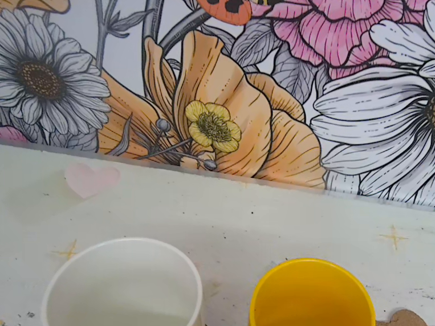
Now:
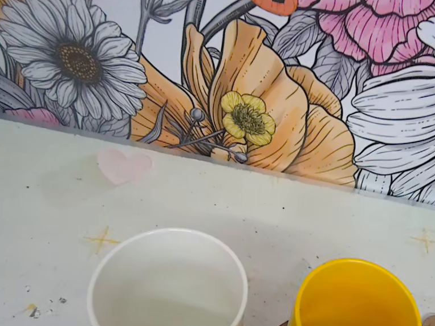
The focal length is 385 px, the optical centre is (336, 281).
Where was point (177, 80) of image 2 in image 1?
[140, 92]
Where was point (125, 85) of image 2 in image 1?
[89, 99]
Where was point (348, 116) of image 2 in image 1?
[311, 120]
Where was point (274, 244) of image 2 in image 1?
[243, 248]
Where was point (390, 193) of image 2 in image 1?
[360, 193]
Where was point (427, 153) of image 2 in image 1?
[392, 151]
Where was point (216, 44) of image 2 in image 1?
[175, 56]
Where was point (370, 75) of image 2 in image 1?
[328, 79]
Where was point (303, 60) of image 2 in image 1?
[262, 67]
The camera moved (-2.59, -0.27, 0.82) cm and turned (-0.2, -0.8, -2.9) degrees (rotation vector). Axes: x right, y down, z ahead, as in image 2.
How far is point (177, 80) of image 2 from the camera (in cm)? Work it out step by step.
Same point in image 1: (140, 92)
Lens distortion: small, but non-square pixels can throw off triangulation
Depth ≈ 39.5 cm
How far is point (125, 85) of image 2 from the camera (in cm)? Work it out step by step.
Same point in image 1: (89, 99)
Lens distortion: small, but non-square pixels can throw off triangulation
Depth ≈ 40.2 cm
